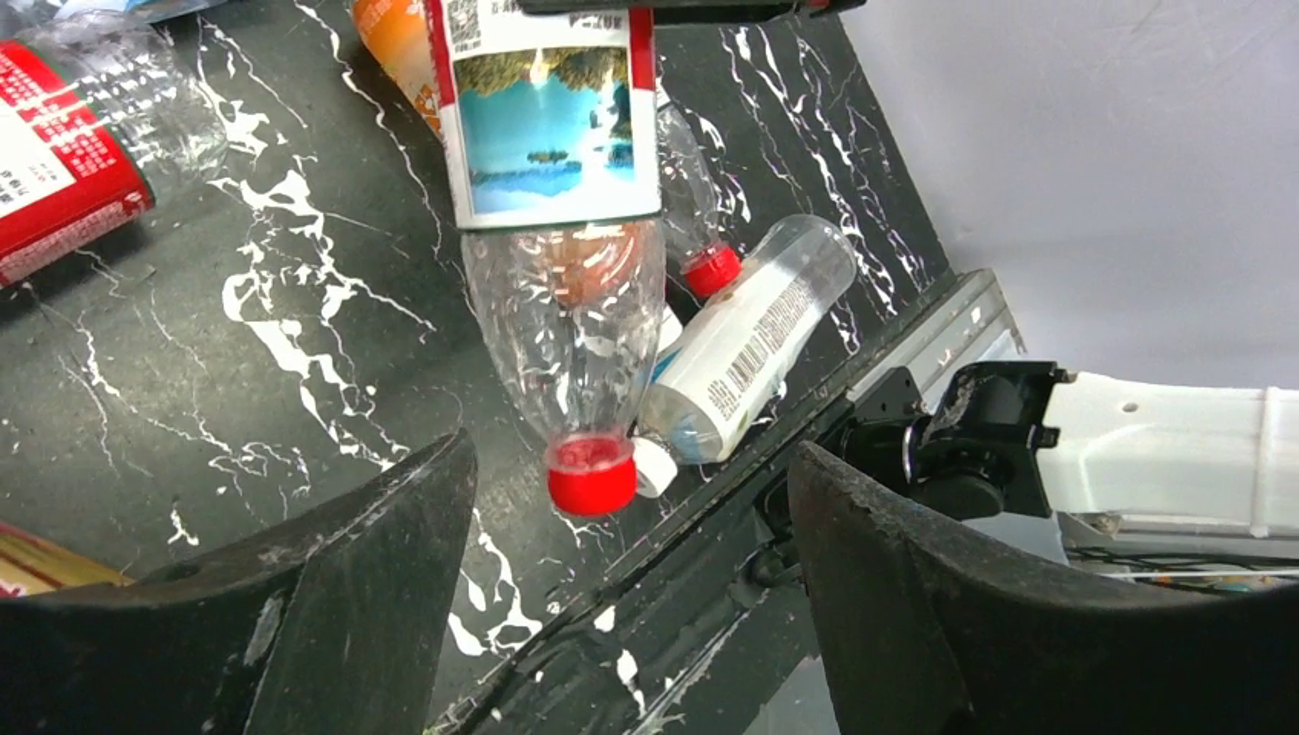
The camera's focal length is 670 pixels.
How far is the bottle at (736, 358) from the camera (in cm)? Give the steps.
Actual size ~ 6.1 cm
Endpoints: (688, 324), (777, 387)
Size in the image = sqrt((777 - 688)**2 + (387 - 324)**2) = 109 px
Distance = focal length * actual size / size in the image = 670 * 6.1 / 109 = 37.5 cm
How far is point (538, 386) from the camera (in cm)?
20.1
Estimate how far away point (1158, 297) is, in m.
0.554
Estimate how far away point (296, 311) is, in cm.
29.3
